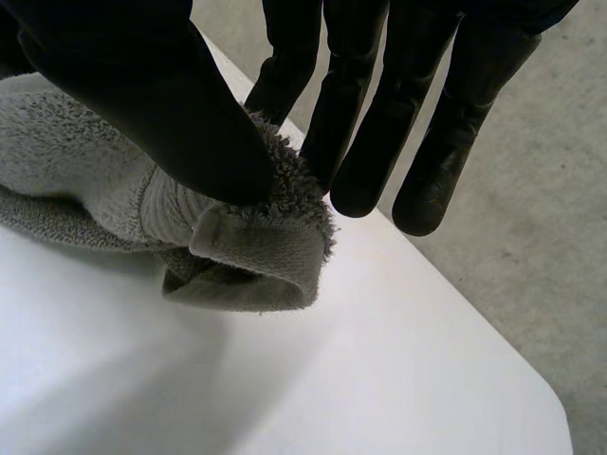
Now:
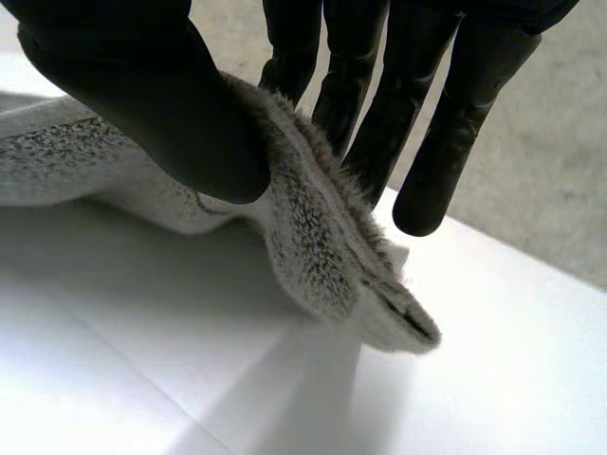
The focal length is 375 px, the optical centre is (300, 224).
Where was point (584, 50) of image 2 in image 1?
[559, 142]
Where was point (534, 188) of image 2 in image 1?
[482, 239]
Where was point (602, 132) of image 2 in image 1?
[548, 213]
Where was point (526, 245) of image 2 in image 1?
[459, 283]
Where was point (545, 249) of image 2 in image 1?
[473, 292]
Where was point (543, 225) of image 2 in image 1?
[478, 272]
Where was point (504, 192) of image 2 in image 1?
[457, 234]
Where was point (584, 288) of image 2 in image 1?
[489, 332]
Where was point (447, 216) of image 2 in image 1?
[404, 238]
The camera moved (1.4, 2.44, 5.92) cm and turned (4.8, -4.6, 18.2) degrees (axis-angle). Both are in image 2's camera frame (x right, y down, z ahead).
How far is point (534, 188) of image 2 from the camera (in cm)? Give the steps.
Match in image 1: (482, 239)
Lens distortion: small
With the camera's turn undone = (482, 239) rotated by (-4.8, 4.6, -18.2) degrees = (521, 206)
Disparity in y = 206 − 188 = 18 px
Pixels from centre = 206 − 224 = -18 px
Depth = (focal length × move down − pixels from centre × move ahead) ÷ disparity = (375 × 2.44 − (-18) × 5.92) ÷ 18 = (915 − (-106.56)) ÷ 18 = 1021.56 ÷ 18 = 56.8 cm
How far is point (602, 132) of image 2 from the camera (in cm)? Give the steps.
Match in image 1: (548, 213)
Lens distortion: small
With the camera's turn undone = (548, 213) rotated by (-4.8, 4.6, -18.2) degrees = (579, 158)
Disparity in y = 158 − 132 = 26 px
Pixels from centre = 158 − 224 = -66 px
Depth = (focal length × move down − pixels from centre × move ahead) ÷ disparity = (375 × 2.44 − (-66) × 5.92) ÷ 26 = (915 − (-390.72)) ÷ 26 = 1305.72 ÷ 26 = 50.2 cm
